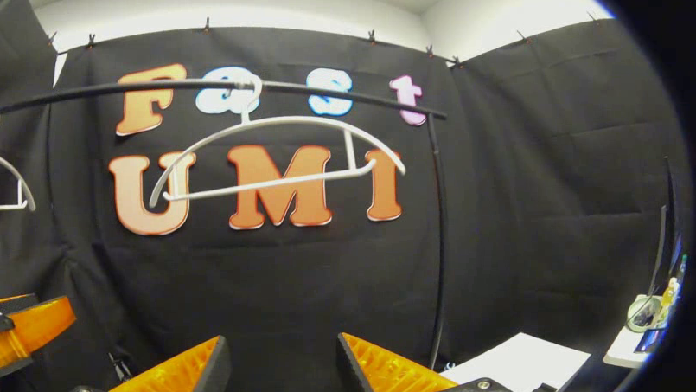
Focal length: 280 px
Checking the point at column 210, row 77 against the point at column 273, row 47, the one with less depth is the point at column 210, row 77.
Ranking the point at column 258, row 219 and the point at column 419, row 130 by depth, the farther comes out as the point at column 419, row 130.
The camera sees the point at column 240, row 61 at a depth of 102 centimetres.
